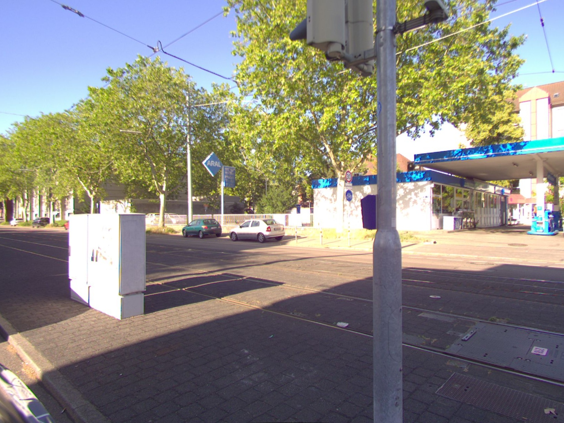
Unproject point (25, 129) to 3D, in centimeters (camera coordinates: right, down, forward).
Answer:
(-3687, -1155, 5182)

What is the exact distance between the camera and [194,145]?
118 feet

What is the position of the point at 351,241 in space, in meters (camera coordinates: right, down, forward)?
(3.92, 1.66, 19.48)

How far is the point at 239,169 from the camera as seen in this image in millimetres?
55936

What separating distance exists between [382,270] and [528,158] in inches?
725

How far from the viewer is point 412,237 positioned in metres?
18.7

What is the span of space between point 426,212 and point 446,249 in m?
7.93

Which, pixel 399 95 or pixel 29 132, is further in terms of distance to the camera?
pixel 29 132

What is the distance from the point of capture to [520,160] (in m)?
21.8

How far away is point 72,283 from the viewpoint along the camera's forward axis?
7653 millimetres

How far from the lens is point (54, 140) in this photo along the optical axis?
40350 millimetres

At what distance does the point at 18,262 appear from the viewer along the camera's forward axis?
37.2ft

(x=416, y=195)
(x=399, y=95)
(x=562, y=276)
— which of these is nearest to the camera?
(x=399, y=95)

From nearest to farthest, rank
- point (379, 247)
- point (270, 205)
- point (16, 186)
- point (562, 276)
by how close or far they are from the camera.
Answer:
point (562, 276), point (379, 247), point (270, 205), point (16, 186)

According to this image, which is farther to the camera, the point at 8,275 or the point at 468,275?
the point at 8,275

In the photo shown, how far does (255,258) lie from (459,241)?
1171cm

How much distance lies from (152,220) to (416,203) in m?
28.5

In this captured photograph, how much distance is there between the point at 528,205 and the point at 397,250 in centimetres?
4433

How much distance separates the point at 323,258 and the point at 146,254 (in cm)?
727

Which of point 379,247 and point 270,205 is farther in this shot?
point 270,205

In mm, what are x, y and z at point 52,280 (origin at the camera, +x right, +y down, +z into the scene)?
(-5038, 1472, 7905)

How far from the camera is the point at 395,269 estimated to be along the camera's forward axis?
878cm

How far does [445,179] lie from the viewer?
79.4 feet
